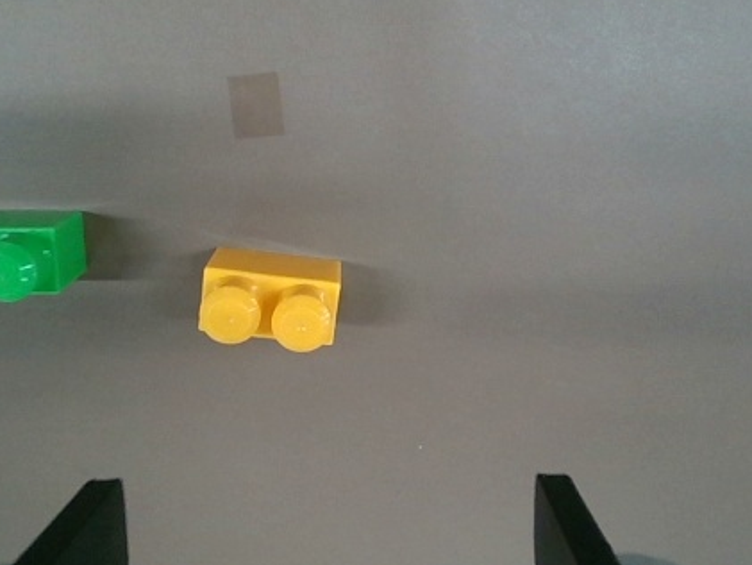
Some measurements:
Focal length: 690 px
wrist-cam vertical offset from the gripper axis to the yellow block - Up by 2cm
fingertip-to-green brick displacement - Left by 14cm, up by 4cm and forward by 12cm
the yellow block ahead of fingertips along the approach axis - 15cm
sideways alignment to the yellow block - Left by 4cm
